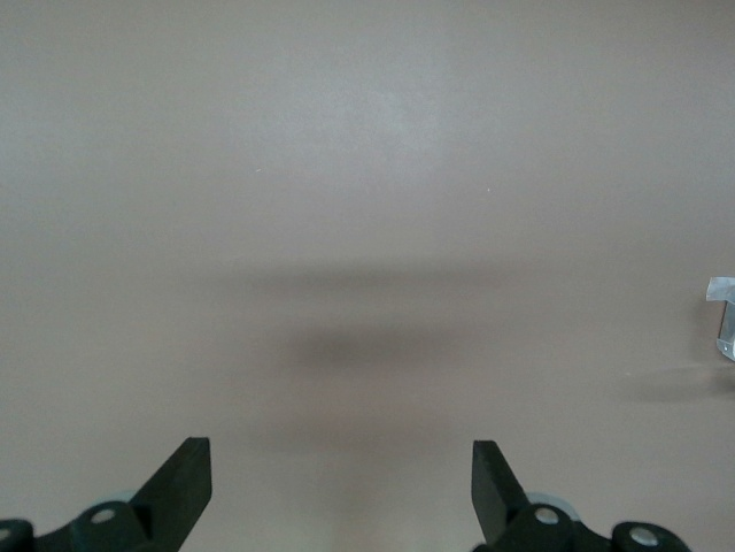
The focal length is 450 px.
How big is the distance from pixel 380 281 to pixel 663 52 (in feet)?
1.350

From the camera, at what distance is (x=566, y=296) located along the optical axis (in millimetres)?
557

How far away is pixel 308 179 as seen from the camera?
0.527 metres

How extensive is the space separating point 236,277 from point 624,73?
513 millimetres

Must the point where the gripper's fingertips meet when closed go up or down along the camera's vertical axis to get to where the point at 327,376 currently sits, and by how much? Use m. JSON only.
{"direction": "down", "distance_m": 0.062}

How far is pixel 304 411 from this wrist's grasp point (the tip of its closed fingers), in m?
0.446

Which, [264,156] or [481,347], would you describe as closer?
[264,156]

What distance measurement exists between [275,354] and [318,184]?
22.3cm

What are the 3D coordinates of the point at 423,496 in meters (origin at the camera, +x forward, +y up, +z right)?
(0.616, -0.299, 0.073)

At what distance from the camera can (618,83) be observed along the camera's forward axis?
1.650 ft

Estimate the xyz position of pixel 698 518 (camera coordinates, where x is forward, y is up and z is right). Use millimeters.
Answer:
(623, -334, 462)

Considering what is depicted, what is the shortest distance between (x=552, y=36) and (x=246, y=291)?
463 millimetres

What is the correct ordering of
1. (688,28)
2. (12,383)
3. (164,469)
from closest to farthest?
(164,469), (688,28), (12,383)

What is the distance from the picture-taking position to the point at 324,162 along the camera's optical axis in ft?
1.716

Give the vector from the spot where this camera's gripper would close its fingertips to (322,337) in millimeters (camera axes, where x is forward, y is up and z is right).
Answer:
(404, -10, -52)

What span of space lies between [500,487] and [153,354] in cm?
55.7

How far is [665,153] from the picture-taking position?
520 millimetres

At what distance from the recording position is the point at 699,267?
549 millimetres

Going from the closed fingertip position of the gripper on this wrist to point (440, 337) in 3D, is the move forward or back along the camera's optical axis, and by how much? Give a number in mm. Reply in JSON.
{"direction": "forward", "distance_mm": 404}

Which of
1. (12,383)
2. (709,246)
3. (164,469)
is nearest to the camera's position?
(164,469)

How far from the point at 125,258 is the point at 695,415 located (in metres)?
0.769

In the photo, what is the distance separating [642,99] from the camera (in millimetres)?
507

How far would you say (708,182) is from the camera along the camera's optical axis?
1.729ft

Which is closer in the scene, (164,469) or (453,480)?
(164,469)

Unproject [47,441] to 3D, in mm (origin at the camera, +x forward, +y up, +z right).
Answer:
(599, -217, -439)

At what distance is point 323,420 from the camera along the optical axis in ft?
1.944

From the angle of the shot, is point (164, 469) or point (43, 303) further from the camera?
point (43, 303)
